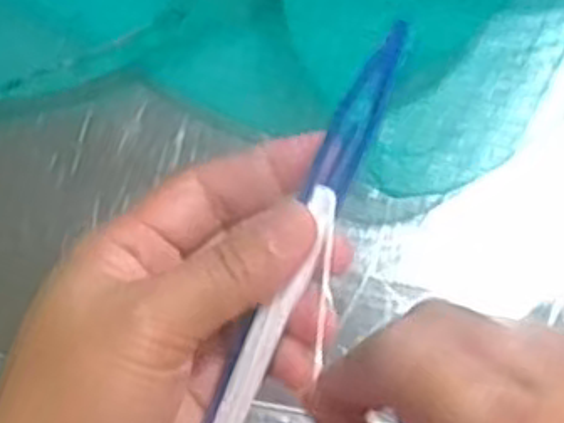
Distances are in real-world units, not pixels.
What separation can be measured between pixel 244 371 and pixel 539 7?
240mm

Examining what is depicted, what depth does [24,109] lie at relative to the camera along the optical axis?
0.447m

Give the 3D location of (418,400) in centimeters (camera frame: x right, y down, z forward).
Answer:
(3.0, 4.2, 22.0)

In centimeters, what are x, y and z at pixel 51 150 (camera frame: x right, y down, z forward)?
(-10.6, -2.8, 45.1)

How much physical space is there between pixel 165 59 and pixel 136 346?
0.732 feet

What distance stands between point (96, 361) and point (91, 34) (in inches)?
9.29

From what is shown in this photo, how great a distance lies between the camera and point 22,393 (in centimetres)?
25.2

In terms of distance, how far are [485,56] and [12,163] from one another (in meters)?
0.215

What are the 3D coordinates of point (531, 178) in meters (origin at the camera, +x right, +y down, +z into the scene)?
(0.108, -0.014, 0.450)

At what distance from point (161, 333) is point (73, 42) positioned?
231 millimetres

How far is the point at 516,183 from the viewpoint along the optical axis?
1.473 feet

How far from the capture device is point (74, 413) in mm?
248

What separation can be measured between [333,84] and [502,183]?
0.086 m

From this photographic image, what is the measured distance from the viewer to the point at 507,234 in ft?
1.456

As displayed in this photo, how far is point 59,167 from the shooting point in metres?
0.452

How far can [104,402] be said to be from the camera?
0.823ft

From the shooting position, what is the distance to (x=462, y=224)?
44.4 cm

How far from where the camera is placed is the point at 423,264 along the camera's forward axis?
0.438 metres
